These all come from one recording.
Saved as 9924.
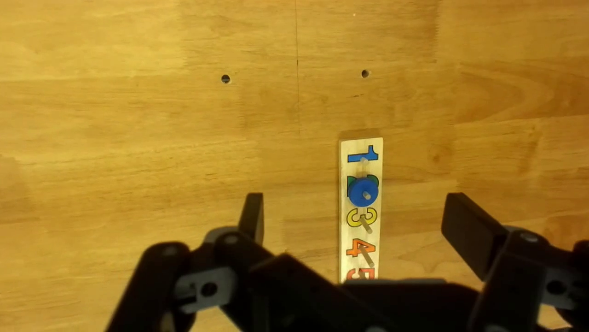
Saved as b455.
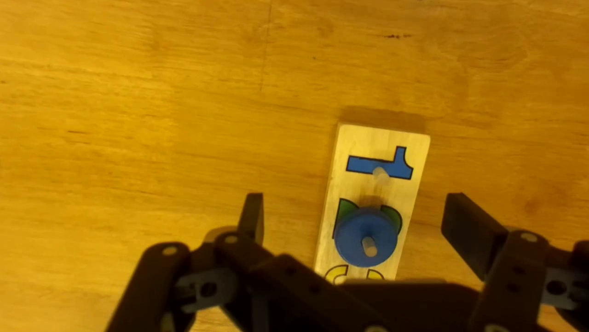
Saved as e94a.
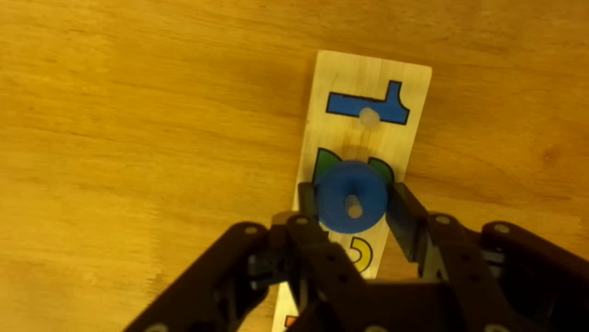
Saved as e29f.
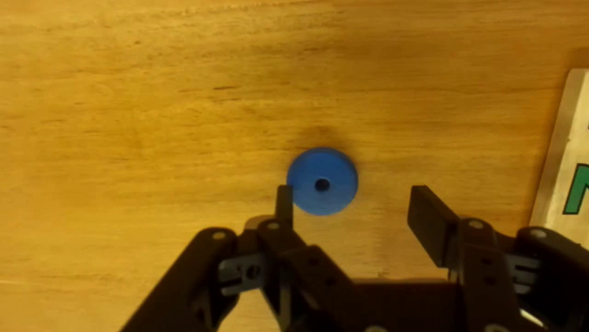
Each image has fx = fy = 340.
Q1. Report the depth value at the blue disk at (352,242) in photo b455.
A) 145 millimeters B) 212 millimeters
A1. B

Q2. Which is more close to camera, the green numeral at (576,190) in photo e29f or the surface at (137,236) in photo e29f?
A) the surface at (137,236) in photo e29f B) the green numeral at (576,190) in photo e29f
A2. B

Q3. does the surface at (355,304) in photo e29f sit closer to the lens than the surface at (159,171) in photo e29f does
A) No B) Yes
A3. B

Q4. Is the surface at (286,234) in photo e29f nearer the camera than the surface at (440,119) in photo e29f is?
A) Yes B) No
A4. A

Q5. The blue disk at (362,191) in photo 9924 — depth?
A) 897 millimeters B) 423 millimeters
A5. B

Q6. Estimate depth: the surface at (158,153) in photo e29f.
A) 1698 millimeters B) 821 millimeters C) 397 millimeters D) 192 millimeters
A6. D

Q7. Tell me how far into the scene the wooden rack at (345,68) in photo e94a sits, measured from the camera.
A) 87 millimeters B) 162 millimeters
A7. B

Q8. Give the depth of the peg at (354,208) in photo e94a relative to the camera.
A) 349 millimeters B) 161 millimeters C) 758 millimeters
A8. B

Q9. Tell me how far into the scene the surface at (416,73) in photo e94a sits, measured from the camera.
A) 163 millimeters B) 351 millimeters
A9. A

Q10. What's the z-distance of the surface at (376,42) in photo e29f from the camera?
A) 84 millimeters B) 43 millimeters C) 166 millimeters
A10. C

